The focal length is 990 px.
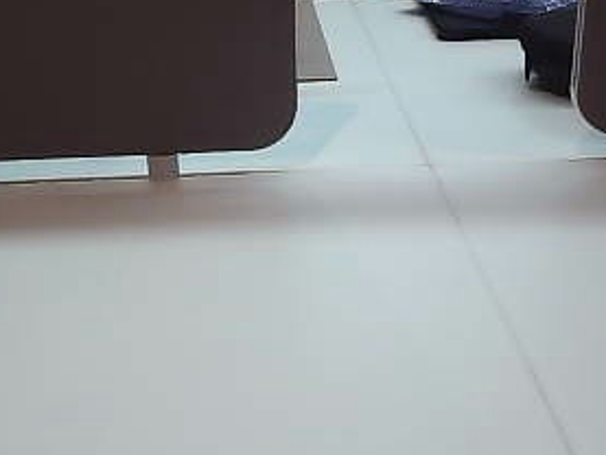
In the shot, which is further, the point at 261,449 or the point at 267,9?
the point at 267,9

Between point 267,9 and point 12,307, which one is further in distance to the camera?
point 267,9

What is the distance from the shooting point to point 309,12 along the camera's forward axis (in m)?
1.34

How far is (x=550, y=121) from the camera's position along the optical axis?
861 millimetres

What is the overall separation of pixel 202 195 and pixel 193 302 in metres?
0.17

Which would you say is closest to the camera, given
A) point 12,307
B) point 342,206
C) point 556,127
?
point 12,307

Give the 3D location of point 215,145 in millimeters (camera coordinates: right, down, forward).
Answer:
(-65, -61, 734)

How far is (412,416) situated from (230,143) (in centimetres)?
33.7

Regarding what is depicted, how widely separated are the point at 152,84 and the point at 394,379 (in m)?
0.33

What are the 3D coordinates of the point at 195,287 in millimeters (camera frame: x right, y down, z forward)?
(-62, 35, 575)

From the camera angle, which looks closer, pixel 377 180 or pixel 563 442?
pixel 563 442

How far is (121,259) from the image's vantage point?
613mm

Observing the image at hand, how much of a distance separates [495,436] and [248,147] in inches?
14.07

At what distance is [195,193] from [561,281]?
0.27 m

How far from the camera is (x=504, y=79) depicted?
3.247ft

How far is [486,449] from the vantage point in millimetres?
426

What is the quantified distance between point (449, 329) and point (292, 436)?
0.417ft

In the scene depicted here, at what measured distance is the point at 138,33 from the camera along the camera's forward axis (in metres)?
0.69

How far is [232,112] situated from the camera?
723 millimetres

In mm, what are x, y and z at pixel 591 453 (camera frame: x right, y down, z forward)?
(119, 94, 424)

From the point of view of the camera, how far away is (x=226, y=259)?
61.0cm

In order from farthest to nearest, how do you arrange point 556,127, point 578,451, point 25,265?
point 556,127 → point 25,265 → point 578,451

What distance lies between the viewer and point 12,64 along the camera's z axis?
0.70m
